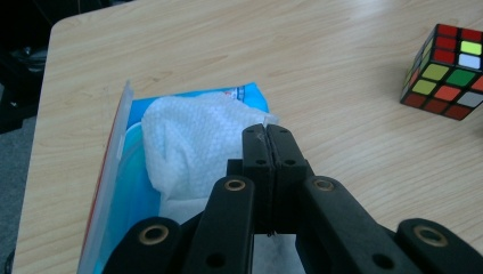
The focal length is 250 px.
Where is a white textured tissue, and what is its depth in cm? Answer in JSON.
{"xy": [195, 164], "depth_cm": 13.1}
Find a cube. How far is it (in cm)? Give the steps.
Pixel: (443, 82)
Edges: (438, 113), (459, 28)
Size in pixels = √((459 - 438)² + (113 - 28)²) = 88 px
Actual size ≈ 7.6 cm
Distance from the camera = focal length · actual size / size in pixels = 250 · 7.6 / 88 = 21.6 cm
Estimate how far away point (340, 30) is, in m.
0.321
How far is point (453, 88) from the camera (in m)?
0.214
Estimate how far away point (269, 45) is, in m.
0.318
